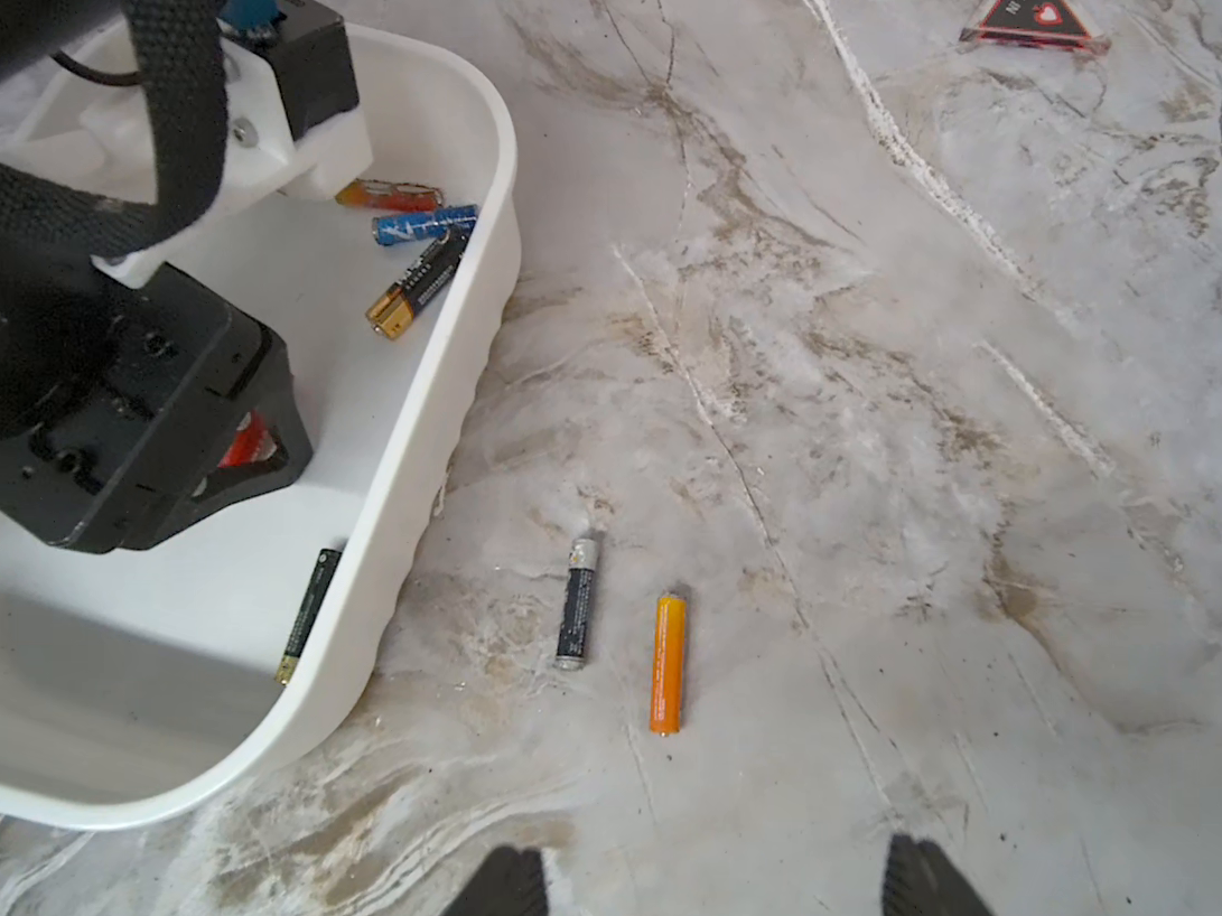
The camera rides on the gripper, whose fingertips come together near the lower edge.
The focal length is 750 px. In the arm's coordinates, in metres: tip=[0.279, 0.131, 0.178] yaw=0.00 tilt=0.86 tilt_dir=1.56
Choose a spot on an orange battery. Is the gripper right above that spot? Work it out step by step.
Orange battery: pixel (670, 641)
Going straight down, the gripper lands at: (714, 828)
Offset right in the image ≈ -0.016 m
Offset up in the image ≈ 0.054 m
Image right, in the arm's axes = (cos(yaw), sin(yaw)) = (cos(0.00), sin(0.00)) = (1.000, 0.000)
Image up, in the arm's axes = (-sin(yaw), cos(yaw)) = (0.000, 1.000)
Move = offset right × image right + offset up × image up = -0.016 × (1.000, 0.000) + 0.054 × (0.000, 1.000) = (-0.016, 0.054) m
Goal = tip + move = (0.279, 0.131) + (-0.016, 0.054) = (0.263, 0.185) m
Distance to move = √((-0.016)² + 0.054²) = 0.056 m
Lined up (within 0.02 m)? 0.056 ≥ 0.02, so no
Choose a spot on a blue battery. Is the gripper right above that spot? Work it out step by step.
Blue battery: pixel (393, 225)
Going straight down, the gripper lands at: (714, 828)
Offset right in the image ≈ -0.134 m
Offset up in the image ≈ 0.207 m
Image right, in the arm's axes = (cos(yaw), sin(yaw)) = (cos(0.00), sin(0.00)) = (1.000, 0.000)
Image up, in the arm's axes = (-sin(yaw), cos(yaw)) = (0.000, 1.000)
Move = offset right × image right + offset up × image up = -0.134 × (1.000, 0.000) + 0.207 × (0.000, 1.000) = (-0.134, 0.207) m
Goal = tip + move = (0.279, 0.131) + (-0.134, 0.207) = (0.145, 0.338) m
Distance to move = √((-0.134)² + 0.207²) = 0.247 m
Lined up (within 0.02 m)? 0.247 ≥ 0.02, so no
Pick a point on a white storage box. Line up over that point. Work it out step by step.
White storage box: pixel (57, 688)
Going straight down, the gripper lands at: (714, 828)
Offset right in the image ≈ -0.223 m
Offset up in the image ≈ 0.037 m
Image right, in the arm's axes = (cos(yaw), sin(yaw)) = (cos(0.00), sin(0.00)) = (1.000, 0.000)
Image up, in the arm's axes = (-sin(yaw), cos(yaw)) = (0.000, 1.000)
Move = offset right × image right + offset up × image up = -0.223 × (1.000, 0.000) + 0.037 × (0.000, 1.000) = (-0.223, 0.037) m
Goal = tip + move = (0.279, 0.131) + (-0.223, 0.037) = (0.056, 0.168) m
Distance to move = √((-0.223)² + 0.037²) = 0.226 m
Lined up to begin with (within 0.02 m)? 0.226 ≥ 0.02, so no
